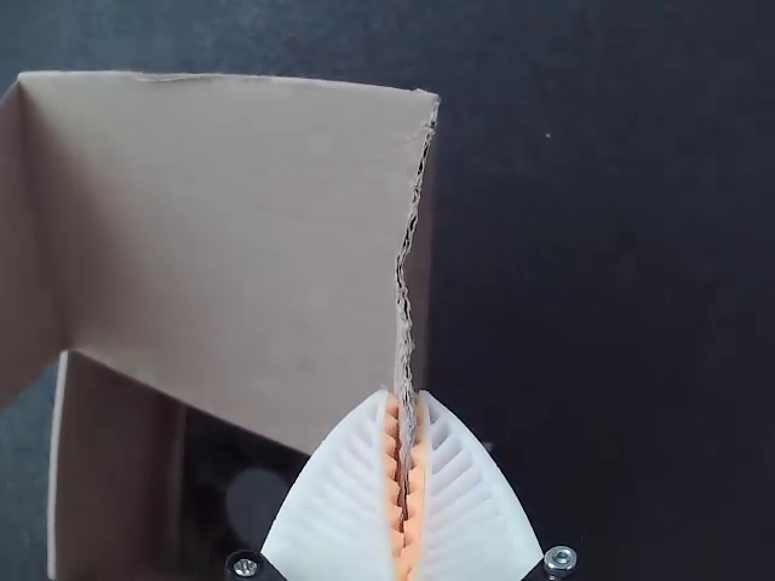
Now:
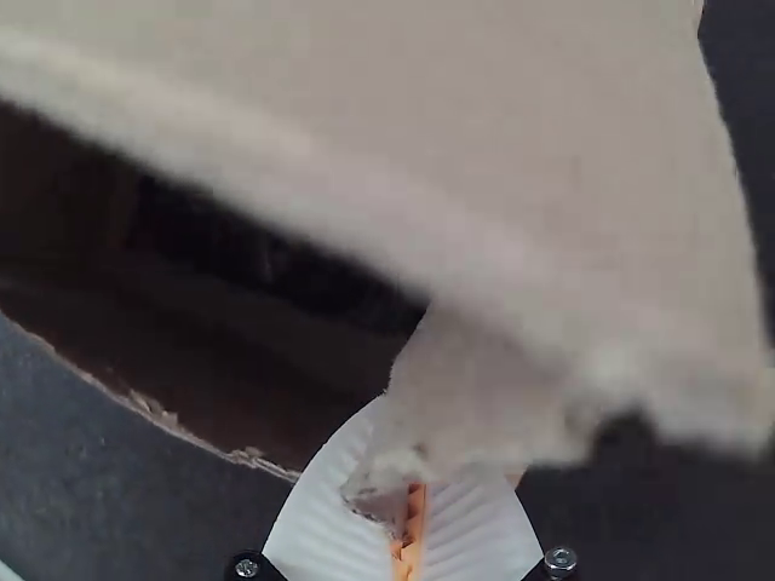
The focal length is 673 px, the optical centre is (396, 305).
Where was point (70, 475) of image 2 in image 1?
out of view
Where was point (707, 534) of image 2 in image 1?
out of view
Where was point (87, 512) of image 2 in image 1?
out of view
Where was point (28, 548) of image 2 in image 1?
out of view
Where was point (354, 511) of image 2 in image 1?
out of view
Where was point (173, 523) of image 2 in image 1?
out of view
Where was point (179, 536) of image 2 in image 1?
out of view
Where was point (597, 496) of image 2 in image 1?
out of view
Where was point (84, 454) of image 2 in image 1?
out of view
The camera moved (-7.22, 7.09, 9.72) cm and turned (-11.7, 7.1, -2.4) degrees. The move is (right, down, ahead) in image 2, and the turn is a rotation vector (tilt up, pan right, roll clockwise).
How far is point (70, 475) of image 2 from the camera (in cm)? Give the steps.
Match in image 1: out of view, so can't triangulate
Estimated depth ≈ 26.4 cm
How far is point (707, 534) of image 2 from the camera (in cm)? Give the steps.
Match in image 1: out of view, so can't triangulate
Estimated depth ≈ 20.5 cm
